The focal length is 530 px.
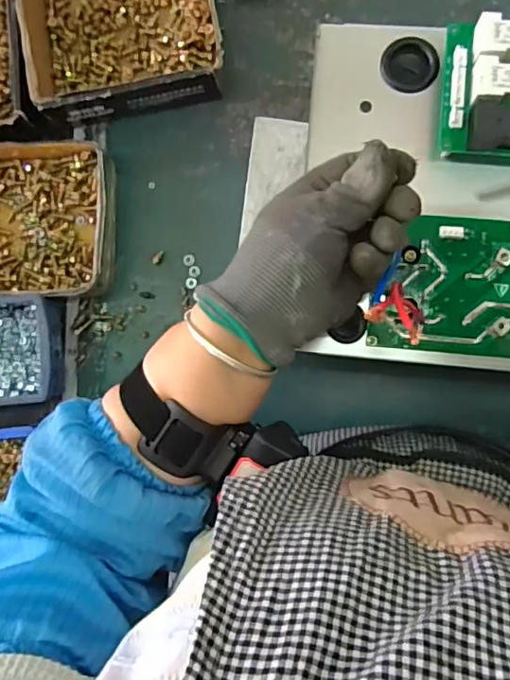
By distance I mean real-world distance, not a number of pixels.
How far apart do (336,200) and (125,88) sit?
27.5 centimetres

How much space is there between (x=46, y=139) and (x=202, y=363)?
0.34 metres

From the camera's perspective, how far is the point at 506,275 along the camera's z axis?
0.36 metres

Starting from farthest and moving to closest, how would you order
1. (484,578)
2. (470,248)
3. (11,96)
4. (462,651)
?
1. (11,96)
2. (470,248)
3. (484,578)
4. (462,651)

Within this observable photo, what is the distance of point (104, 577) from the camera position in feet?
0.95

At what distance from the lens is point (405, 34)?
1.242ft

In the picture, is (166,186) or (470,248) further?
(166,186)

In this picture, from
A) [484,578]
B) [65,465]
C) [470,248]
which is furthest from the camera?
[470,248]

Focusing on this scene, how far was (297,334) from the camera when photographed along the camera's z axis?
0.30 metres

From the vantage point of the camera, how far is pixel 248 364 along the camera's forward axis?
30.3 centimetres

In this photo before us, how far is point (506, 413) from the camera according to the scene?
473 mm

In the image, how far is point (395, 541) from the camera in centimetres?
23.0

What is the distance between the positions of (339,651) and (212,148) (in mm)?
445

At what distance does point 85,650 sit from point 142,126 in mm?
436

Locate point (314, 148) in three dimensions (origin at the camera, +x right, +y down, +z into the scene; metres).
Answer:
(0.044, -0.140, 0.380)

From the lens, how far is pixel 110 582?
0.960 ft

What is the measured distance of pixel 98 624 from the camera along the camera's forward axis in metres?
0.28

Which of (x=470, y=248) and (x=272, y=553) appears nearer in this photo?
(x=272, y=553)

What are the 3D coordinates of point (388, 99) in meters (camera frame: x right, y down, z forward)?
(0.099, -0.179, 0.381)

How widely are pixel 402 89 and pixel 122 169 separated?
0.27m

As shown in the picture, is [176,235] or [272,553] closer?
[272,553]

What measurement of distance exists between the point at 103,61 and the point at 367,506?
478mm

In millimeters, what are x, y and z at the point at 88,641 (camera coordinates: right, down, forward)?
(-78, 141, 265)
